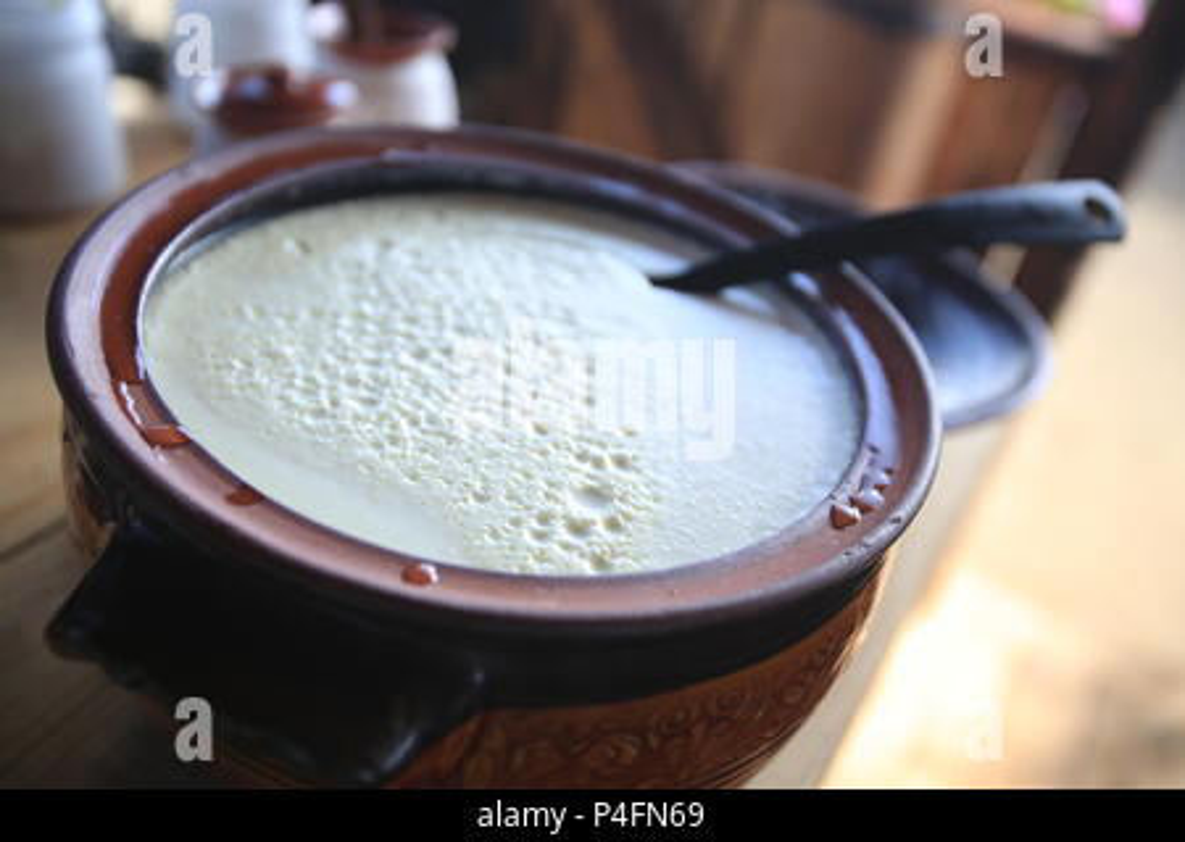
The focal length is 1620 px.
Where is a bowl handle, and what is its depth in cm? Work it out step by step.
Location: (264, 664)
Opposite edges: (75, 595), (454, 727)
Apparent size = sqrt((454 - 75)**2 + (727 - 595)**2) = 401 px
Actual size ~ 9.4 cm
Depth = focal length * actual size / apparent size = 1620 * 9.4 / 401 = 38.0 cm
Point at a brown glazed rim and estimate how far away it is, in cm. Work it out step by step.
Location: (475, 593)
Opposite edges: (48, 332), (925, 490)
Apparent size = sqrt((925 - 48)**2 + (490 - 332)**2) = 891 px
Actual size ~ 22.6 cm
Depth = focal length * actual size / apparent size = 1620 * 22.6 / 891 = 41.1 cm
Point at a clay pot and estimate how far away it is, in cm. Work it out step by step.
Location: (443, 627)
Opposite edges: (72, 445), (862, 611)
Apparent size = sqrt((862 - 72)**2 + (611 - 445)**2) = 807 px
Actual size ~ 19.5 cm
Depth = focal length * actual size / apparent size = 1620 * 19.5 / 807 = 39.1 cm
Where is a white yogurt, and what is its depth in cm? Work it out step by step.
Location: (501, 385)
Opposite edges: (143, 327), (854, 443)
Apparent size = sqrt((854 - 143)**2 + (443 - 327)**2) = 720 px
Actual size ~ 21.3 cm
Depth = focal length * actual size / apparent size = 1620 * 21.3 / 720 = 47.9 cm
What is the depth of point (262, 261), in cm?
51.2
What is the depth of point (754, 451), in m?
0.475
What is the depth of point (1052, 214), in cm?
52.3
